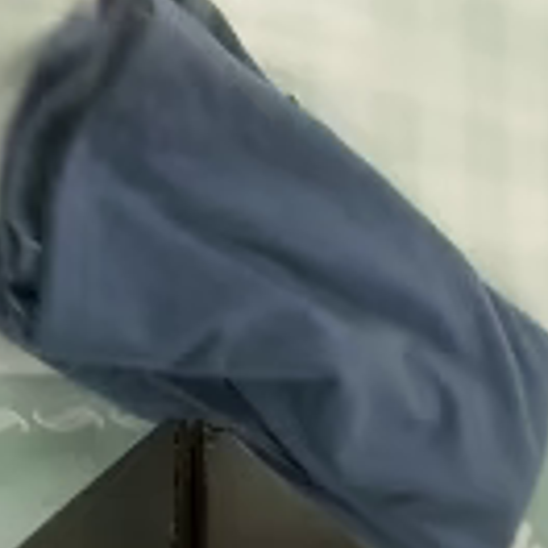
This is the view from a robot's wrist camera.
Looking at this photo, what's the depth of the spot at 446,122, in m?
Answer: 0.566 meters or so.
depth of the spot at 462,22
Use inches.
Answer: Its depth is about 23.1 inches.
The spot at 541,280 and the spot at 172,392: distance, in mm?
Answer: Around 286 millimeters, point to point.
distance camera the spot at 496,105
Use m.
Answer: About 0.597 meters.
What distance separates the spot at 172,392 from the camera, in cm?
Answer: 40.4 centimeters.
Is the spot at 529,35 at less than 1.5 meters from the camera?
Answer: Yes.
